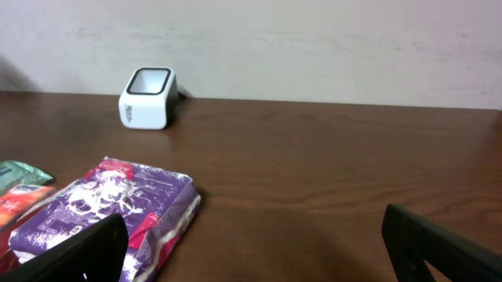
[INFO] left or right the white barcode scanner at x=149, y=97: left
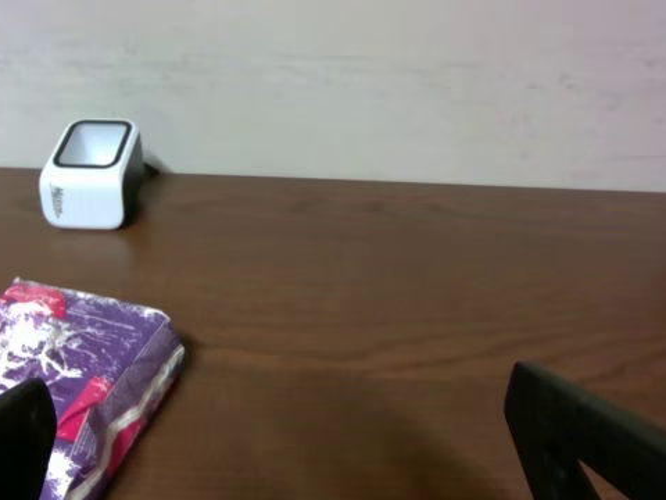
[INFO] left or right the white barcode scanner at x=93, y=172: left
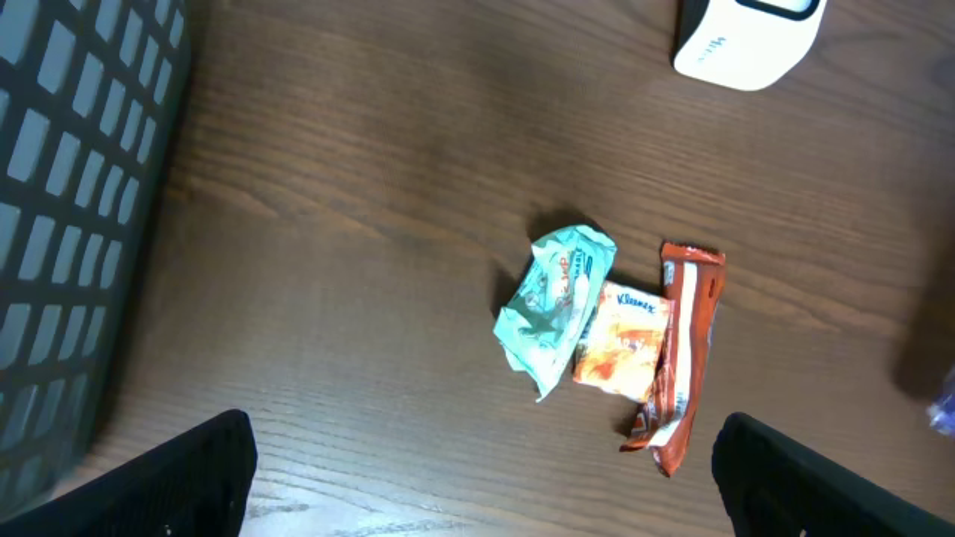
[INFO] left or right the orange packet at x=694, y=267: right
